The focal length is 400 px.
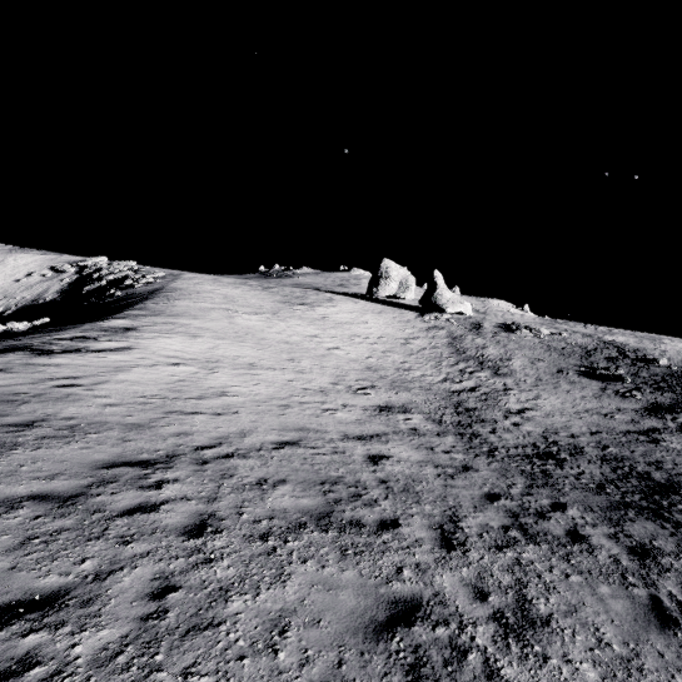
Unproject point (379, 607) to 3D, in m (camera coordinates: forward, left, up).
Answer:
(4.76, -0.48, -3.26)

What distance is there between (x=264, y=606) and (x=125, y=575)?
1.68m

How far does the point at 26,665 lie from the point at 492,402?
25.3 m

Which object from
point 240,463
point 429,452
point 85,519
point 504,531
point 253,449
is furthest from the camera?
point 429,452

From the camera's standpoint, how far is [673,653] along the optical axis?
15.8 feet

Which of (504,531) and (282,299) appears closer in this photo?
(504,531)

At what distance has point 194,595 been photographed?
4.47 m

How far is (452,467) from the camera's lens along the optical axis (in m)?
11.8

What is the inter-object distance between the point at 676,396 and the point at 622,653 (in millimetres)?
32141

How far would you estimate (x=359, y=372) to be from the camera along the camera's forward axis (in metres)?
27.8

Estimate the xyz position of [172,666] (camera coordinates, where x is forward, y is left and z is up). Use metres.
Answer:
(3.51, 1.51, -2.93)

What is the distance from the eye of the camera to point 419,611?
4.83 m

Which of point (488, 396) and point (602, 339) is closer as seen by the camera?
point (488, 396)

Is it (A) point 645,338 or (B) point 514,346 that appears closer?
(B) point 514,346

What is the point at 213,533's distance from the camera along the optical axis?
5811mm

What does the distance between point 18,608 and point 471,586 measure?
17.6 ft

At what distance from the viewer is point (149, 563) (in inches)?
193

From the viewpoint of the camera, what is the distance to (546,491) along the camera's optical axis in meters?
10.9

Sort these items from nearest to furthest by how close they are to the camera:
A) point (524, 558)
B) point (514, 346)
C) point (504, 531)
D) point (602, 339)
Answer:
point (524, 558) < point (504, 531) < point (514, 346) < point (602, 339)

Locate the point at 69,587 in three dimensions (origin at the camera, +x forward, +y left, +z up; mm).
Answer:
(4270, 2936, -2679)

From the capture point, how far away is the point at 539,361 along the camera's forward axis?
1480 inches

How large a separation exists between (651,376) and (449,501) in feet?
113

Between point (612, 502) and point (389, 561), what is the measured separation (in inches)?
330
